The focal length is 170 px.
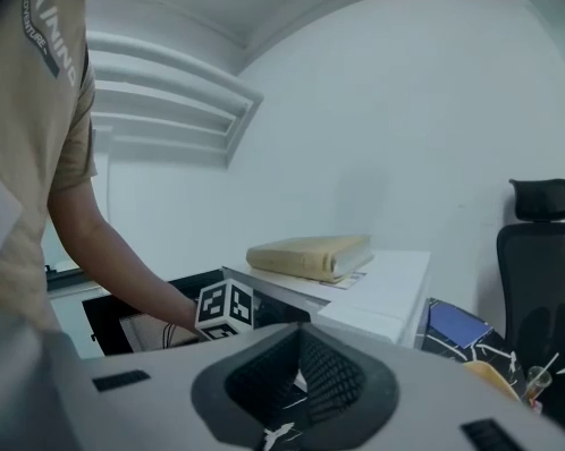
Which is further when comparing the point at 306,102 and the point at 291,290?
the point at 306,102

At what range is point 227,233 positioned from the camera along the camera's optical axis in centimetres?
147.1

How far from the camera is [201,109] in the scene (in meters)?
1.191

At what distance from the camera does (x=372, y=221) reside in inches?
28.48

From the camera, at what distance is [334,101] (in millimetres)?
794

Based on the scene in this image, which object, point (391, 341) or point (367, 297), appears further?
point (367, 297)

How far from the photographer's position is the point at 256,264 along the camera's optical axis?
346 millimetres

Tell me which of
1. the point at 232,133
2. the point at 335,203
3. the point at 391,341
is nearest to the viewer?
the point at 391,341

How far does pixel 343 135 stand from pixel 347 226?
1.527 feet

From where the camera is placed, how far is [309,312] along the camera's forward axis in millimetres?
214

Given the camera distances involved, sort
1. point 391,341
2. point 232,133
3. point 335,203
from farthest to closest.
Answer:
point 232,133 > point 335,203 > point 391,341

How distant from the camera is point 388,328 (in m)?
0.113

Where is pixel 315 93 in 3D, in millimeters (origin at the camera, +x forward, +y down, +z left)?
(859, -779, -177)

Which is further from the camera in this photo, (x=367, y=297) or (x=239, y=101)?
(x=239, y=101)

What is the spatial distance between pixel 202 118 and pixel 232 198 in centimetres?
74.8

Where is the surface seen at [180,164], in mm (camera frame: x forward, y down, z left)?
(1216, -473, 789)

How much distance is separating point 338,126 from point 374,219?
514 mm

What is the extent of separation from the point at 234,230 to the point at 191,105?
3.527 ft

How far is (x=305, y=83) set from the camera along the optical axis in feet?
2.946

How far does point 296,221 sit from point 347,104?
70.5cm

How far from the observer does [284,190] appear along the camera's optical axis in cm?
106.8

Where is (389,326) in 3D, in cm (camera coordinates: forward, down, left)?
(11.4, 8.6, -9.0)

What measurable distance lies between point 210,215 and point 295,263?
1282 millimetres
